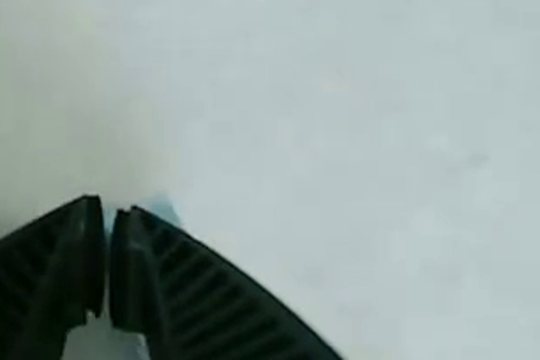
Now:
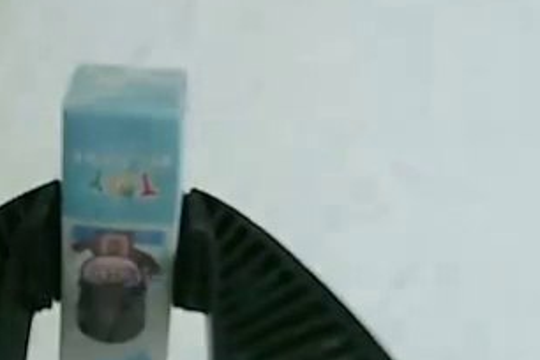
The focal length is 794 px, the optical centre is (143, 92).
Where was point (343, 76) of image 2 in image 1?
out of view
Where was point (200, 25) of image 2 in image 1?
out of view
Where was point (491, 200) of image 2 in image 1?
out of view
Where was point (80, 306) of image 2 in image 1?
moved
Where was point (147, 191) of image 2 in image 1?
moved
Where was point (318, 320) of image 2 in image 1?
on the gripper
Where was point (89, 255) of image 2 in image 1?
moved
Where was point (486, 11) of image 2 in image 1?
out of view
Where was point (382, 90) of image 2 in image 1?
out of view
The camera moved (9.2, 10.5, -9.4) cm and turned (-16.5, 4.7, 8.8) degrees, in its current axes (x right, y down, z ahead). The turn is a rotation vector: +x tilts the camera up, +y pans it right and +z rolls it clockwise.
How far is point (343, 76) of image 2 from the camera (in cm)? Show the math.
Same point in image 1: out of view, so can't triangulate
Estimated depth ≈ 27.9 cm
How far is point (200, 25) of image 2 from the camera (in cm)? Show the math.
Same point in image 1: out of view, so can't triangulate
Estimated depth ≈ 26.9 cm
